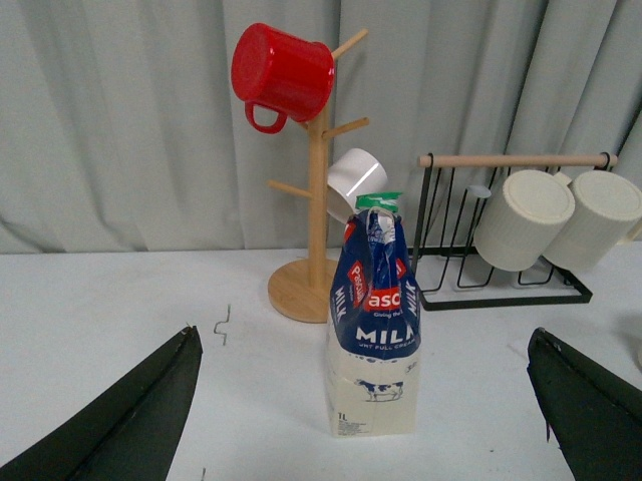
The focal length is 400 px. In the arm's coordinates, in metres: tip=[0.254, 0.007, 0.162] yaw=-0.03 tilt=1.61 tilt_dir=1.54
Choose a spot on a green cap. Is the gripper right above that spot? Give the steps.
Green cap: pixel (382, 199)
Spot straight below the gripper: below the image
Gap right in the image ~ 0.036 m
Gap up in the image ~ 0.181 m
Image right, in the arm's axes = (cos(yaw), sin(yaw)) = (cos(-0.03), sin(-0.03)) = (1.000, -0.030)
Image up, in the arm's axes = (-sin(yaw), cos(yaw)) = (0.030, 1.000)
Move = gap right * image right + gap up * image up = 0.036 * (1.000, -0.030) + 0.181 * (0.030, 1.000) = (0.041, 0.180) m
New position = tip + move = (0.254, 0.007) + (0.041, 0.180) = (0.295, 0.187) m
Distance to move = sqrt(0.041**2 + 0.180**2) = 0.185 m
Lined up (within 0.02 m)? 0.185 >= 0.02, so no
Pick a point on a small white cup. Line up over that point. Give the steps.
Small white cup: pixel (523, 217)
Spot straight below the gripper: below the image
Gap right in the image ~ 0.201 m
Gap up in the image ~ 0.292 m
Image right, in the arm's axes = (cos(yaw), sin(yaw)) = (cos(-0.03), sin(-0.03)) = (1.000, -0.030)
Image up, in the arm's axes = (-sin(yaw), cos(yaw)) = (0.030, 1.000)
Move = gap right * image right + gap up * image up = 0.201 * (1.000, -0.030) + 0.292 * (0.030, 1.000) = (0.210, 0.286) m
New position = tip + move = (0.254, 0.007) + (0.210, 0.286) = (0.464, 0.293) m
Distance to move = sqrt(0.210**2 + 0.286**2) = 0.355 m
Lined up already (within 0.02 m)? 0.355 >= 0.02, so no
